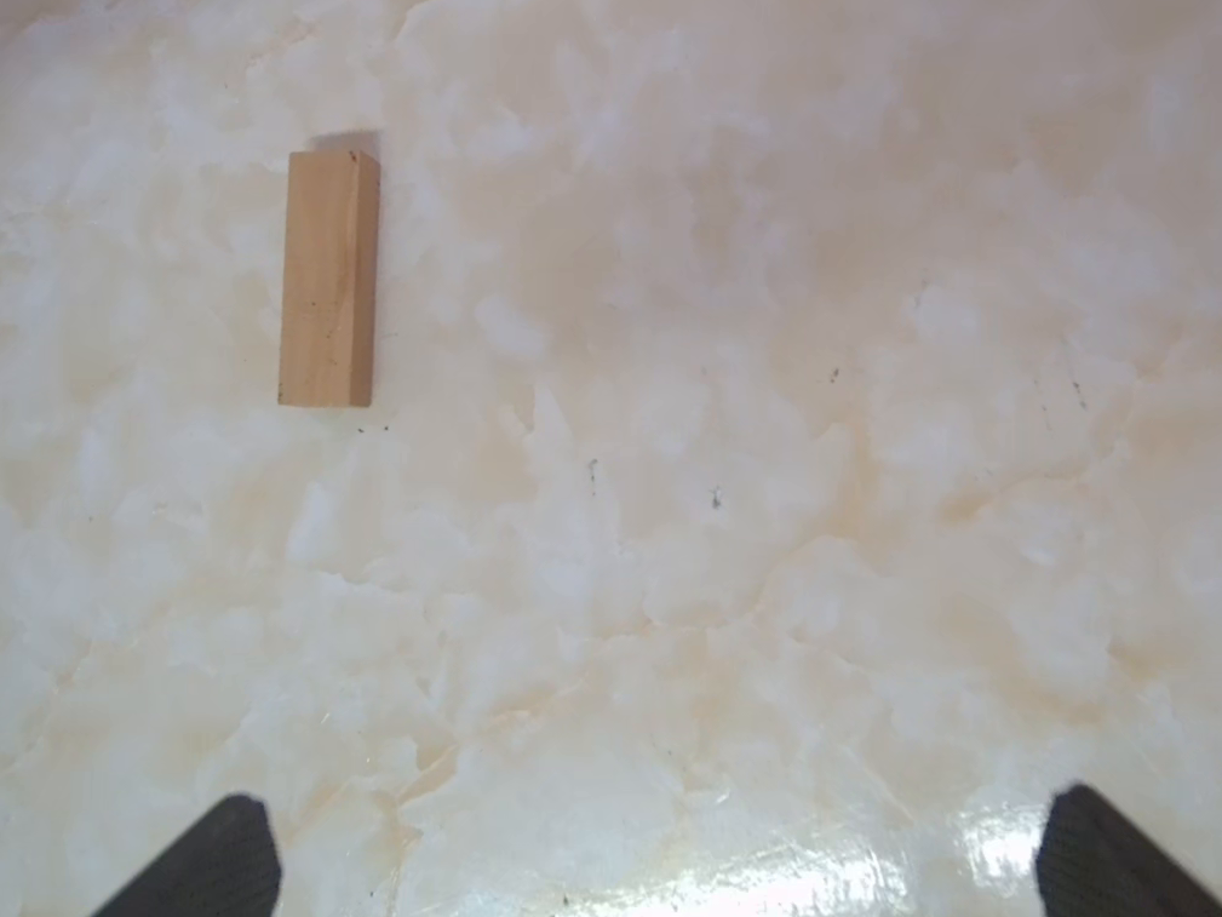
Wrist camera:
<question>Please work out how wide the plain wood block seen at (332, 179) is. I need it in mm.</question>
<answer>I'd put it at 29 mm.</answer>
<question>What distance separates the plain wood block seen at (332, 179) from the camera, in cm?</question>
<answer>Around 25.6 cm.</answer>
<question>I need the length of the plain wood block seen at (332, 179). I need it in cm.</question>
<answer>I'd say 7.5 cm.</answer>
